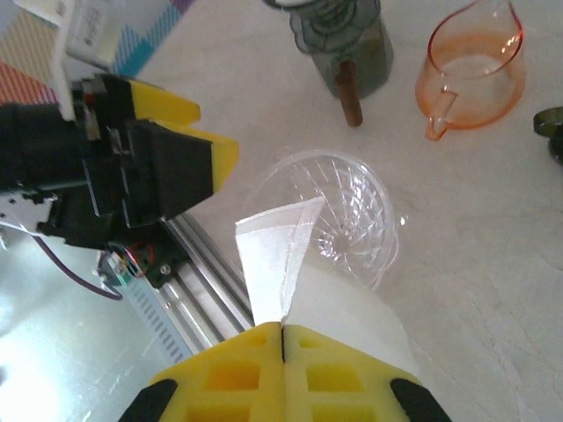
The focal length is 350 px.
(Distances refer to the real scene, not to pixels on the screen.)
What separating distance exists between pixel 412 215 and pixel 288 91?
0.785ft

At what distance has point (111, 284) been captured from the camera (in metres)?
0.532

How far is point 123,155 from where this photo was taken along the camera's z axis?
0.663 ft

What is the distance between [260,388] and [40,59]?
70.6 cm

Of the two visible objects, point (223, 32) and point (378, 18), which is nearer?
point (378, 18)

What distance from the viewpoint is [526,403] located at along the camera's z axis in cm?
30.4

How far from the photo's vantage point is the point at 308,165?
44.3 centimetres

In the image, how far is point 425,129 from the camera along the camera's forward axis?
393 millimetres

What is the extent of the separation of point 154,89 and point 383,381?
11.39 inches

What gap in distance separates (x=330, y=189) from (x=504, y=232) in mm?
187

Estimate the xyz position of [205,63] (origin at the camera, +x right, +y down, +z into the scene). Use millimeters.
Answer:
(-117, -242, 560)

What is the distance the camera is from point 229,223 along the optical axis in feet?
1.553

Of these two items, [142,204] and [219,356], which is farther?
[142,204]

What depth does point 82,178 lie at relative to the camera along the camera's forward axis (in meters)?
0.227

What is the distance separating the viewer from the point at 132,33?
2.111ft

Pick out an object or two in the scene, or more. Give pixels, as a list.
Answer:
- white paper coffee filter (274,243)
- clear glass dripper (343,211)

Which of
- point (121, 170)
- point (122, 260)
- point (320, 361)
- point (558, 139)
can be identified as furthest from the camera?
point (122, 260)

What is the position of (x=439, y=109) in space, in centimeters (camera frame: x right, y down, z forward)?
(15.0, -9.6, 31.9)
